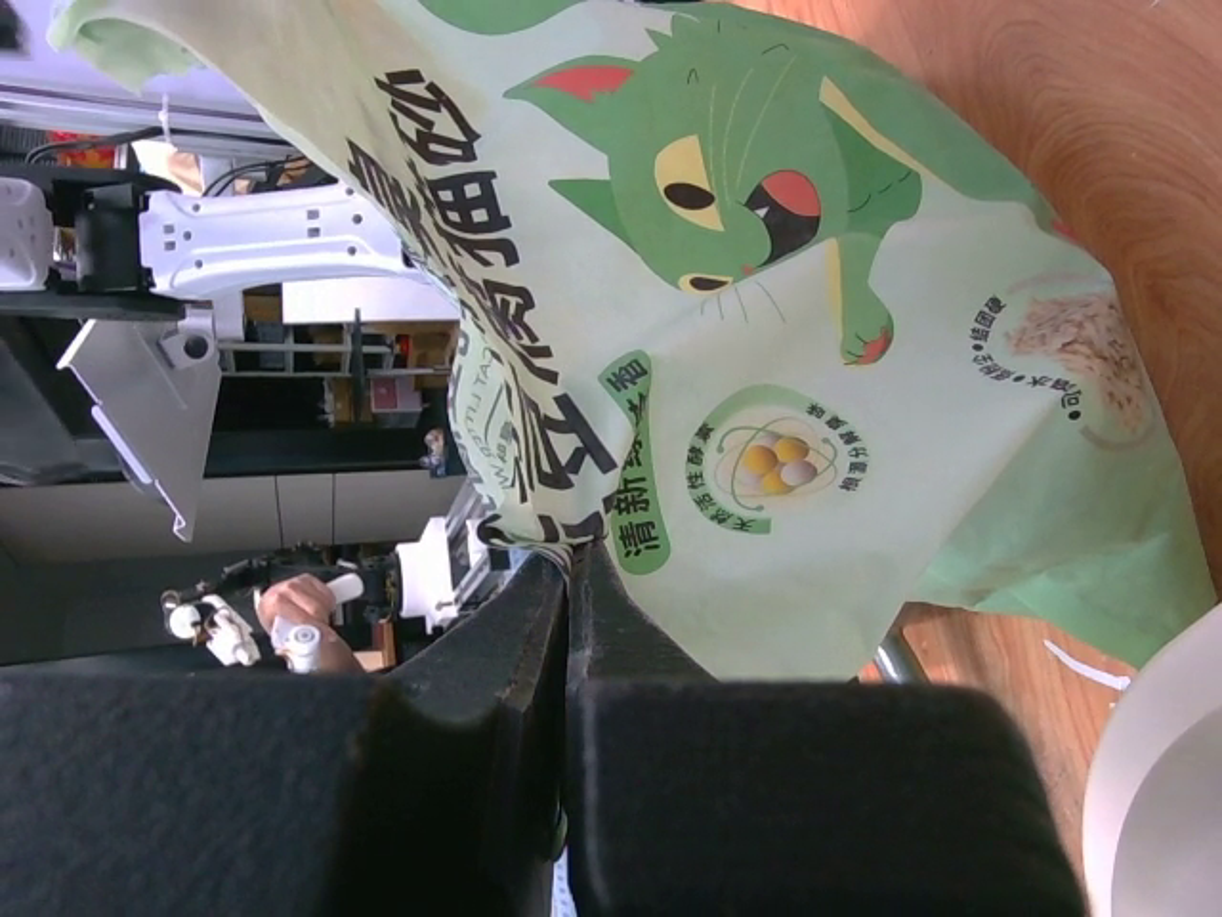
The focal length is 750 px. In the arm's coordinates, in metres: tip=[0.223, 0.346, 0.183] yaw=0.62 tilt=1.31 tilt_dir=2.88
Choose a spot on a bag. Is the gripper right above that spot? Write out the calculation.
Bag: pixel (791, 348)
Going straight down, the gripper lands at: (1117, 517)
Gap right in the picture ≈ 0.007 m (as if seen from straight overhead; perspective puts the point's pixel left of the landing spot)
Gap up in the picture ≈ 0.042 m
Picture right, in the arm's axes = (cos(yaw), sin(yaw)) = (cos(0.62), sin(0.62)) = (0.814, 0.581)
Picture up, in the arm's axes = (-sin(yaw), cos(yaw)) = (-0.581, 0.814)
Move = gap right × picture right + gap up × picture up = 0.007 × (0.814, 0.581) + 0.042 × (-0.581, 0.814) = (-0.019, 0.038) m
Target = tip + move = (0.223, 0.346) + (-0.019, 0.038) = (0.204, 0.384) m
Distance to move = √((-0.019)² + 0.038²) = 0.042 m
Lined up (within 0.02 m)? 0.042 ≥ 0.02, so no
